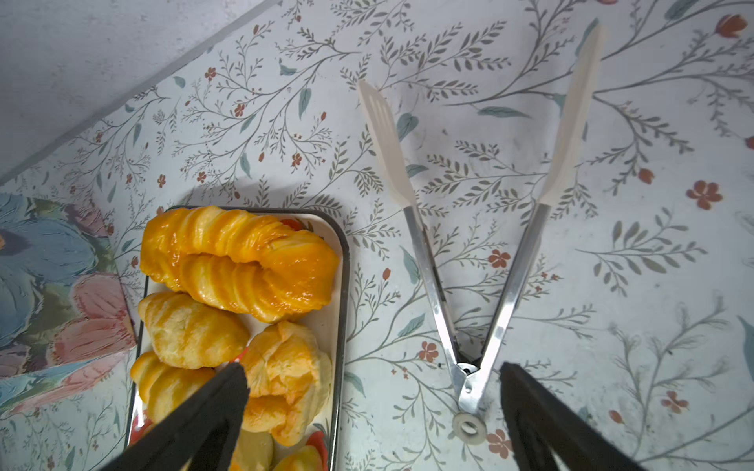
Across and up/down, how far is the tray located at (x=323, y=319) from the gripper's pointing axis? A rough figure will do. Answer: left by 5 cm, down by 9 cm
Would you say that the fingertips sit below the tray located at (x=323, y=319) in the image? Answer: yes
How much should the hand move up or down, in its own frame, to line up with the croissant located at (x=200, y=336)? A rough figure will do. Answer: down by 11 cm
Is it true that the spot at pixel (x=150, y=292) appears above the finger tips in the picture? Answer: yes
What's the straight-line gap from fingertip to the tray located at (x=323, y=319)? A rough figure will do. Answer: ~16 cm
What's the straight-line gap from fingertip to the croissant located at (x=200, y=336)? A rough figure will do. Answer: ~24 cm
